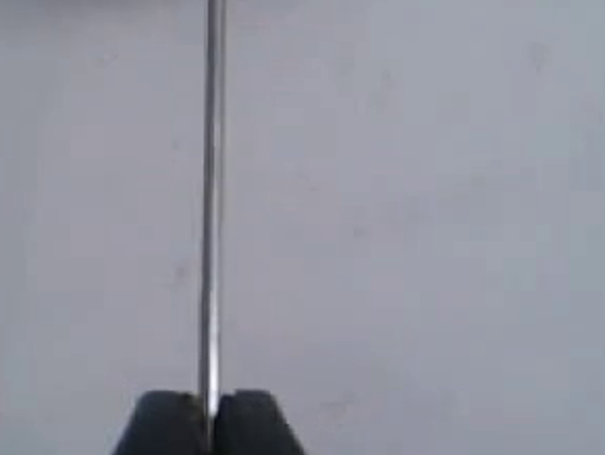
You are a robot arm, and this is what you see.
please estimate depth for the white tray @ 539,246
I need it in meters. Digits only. 0.156
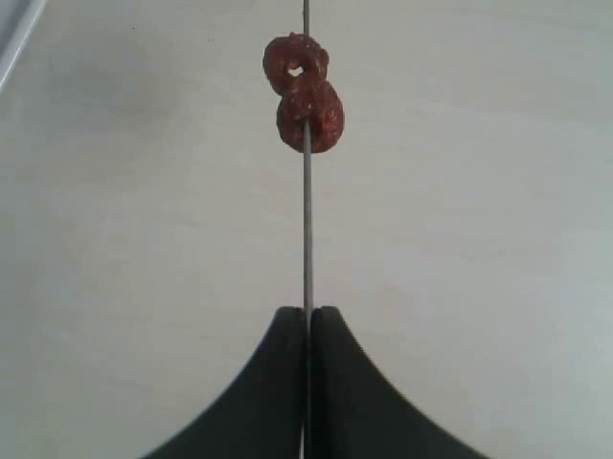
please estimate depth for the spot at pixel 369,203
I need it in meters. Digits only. 0.254
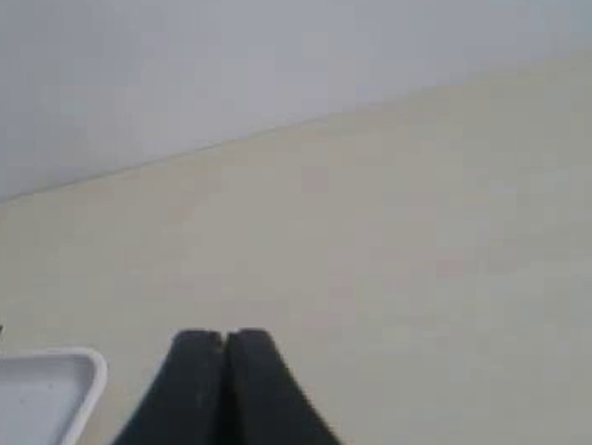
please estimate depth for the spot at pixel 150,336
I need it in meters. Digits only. 0.482
